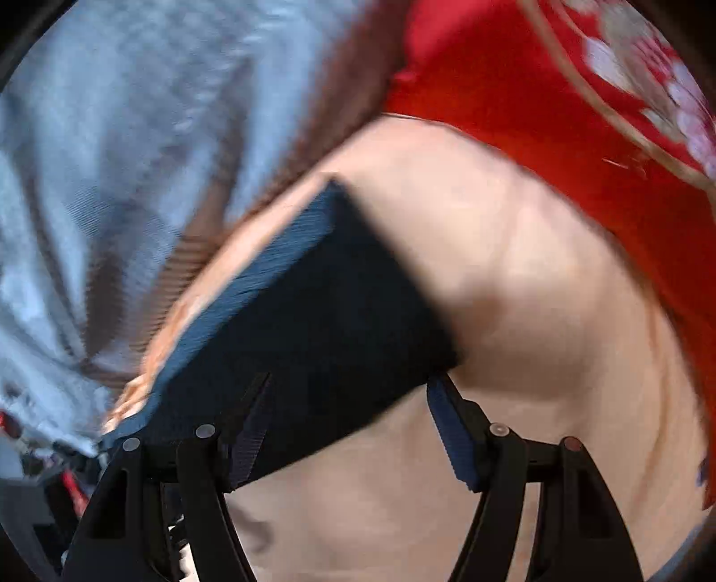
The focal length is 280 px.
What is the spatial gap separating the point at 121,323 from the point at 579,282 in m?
0.434

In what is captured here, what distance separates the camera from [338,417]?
170 millimetres

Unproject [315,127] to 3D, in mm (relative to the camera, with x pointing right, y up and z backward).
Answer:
(-29, 132, -173)

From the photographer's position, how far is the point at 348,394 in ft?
0.552

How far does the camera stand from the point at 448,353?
14.2 centimetres

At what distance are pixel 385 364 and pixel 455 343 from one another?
0.043 m

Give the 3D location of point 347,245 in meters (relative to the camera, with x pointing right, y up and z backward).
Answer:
(-0.005, 0.041, -0.184)

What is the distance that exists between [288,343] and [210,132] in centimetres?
16.8

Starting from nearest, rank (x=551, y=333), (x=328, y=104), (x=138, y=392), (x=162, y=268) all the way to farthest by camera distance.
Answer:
1. (x=551, y=333)
2. (x=328, y=104)
3. (x=162, y=268)
4. (x=138, y=392)

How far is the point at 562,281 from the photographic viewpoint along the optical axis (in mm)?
115

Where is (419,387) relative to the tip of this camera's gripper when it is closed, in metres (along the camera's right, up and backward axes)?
(0.035, -0.009, -0.017)

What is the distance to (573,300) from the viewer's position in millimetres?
110

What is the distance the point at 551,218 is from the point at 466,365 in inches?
3.86

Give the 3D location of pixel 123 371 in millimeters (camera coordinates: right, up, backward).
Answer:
(-380, -108, -326)

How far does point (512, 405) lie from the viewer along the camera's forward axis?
119 millimetres

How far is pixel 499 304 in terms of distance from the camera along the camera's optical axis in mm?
132

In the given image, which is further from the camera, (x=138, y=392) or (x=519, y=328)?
(x=138, y=392)

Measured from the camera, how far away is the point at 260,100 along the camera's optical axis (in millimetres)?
145

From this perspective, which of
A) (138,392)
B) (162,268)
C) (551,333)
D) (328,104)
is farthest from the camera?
(138,392)

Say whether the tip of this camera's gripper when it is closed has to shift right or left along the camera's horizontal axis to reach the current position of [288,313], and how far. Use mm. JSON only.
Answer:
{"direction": "left", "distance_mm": 49}

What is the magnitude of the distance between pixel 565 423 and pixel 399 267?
0.133 metres

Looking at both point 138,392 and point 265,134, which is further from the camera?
point 138,392

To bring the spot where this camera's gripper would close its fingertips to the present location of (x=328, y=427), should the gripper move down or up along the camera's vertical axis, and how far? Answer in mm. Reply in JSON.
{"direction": "down", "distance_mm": 45}

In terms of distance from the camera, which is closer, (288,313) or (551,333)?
(551,333)

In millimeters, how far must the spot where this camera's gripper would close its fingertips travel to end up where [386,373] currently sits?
34

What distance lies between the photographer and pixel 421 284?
0.512ft

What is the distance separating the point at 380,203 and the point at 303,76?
107mm
